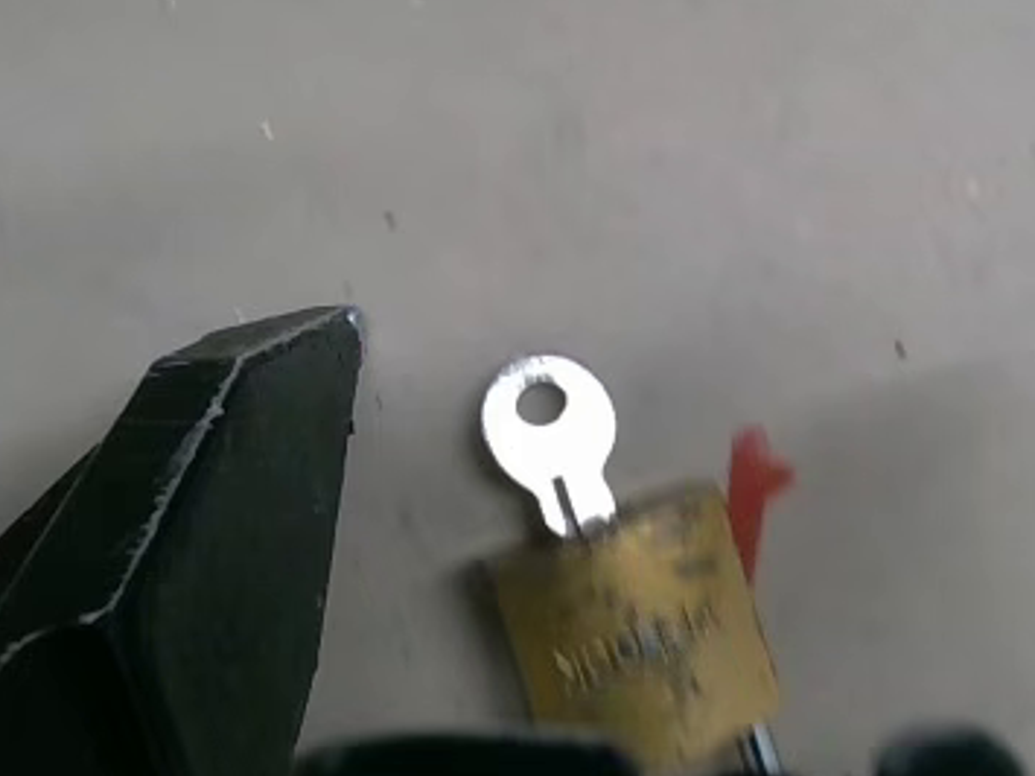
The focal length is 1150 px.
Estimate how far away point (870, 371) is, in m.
0.125
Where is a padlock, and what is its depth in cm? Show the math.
Pixel: (628, 614)
Edges: (551, 356), (673, 761)
Span in pixels = sqrt((673 - 551)^2 + (761 - 356)^2) = 423 px
True span ≈ 3.9 cm
Depth = focal length * true span / span in pixels = 1150 * 3.9 / 423 = 10.6 cm
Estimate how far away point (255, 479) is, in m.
0.076
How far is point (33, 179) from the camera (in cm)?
10.8
